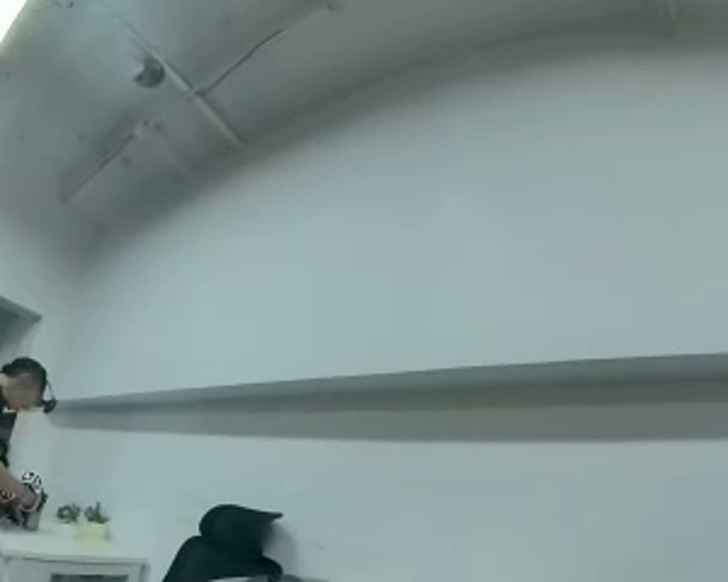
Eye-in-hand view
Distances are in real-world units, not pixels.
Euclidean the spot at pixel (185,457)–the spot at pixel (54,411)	1720mm.
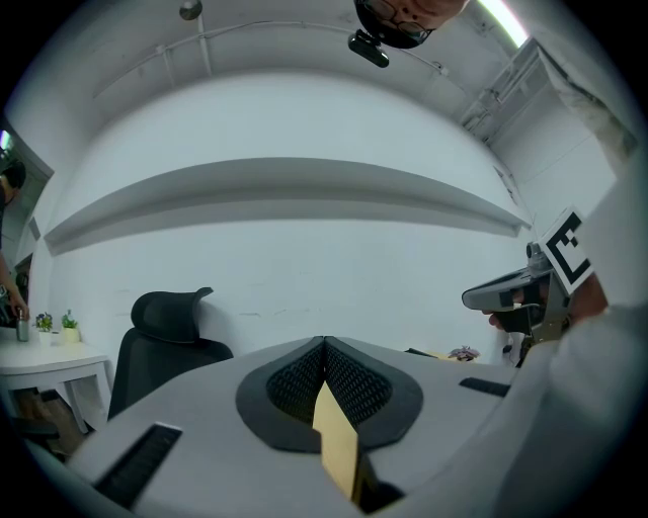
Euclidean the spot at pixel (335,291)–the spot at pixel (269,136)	642mm.
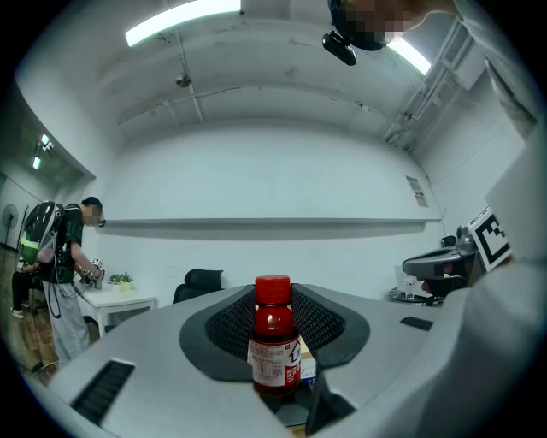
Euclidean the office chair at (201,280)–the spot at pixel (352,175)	1831mm.
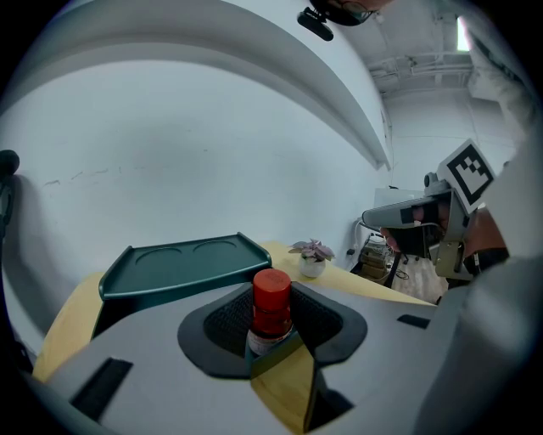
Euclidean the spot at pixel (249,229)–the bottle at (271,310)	333mm.
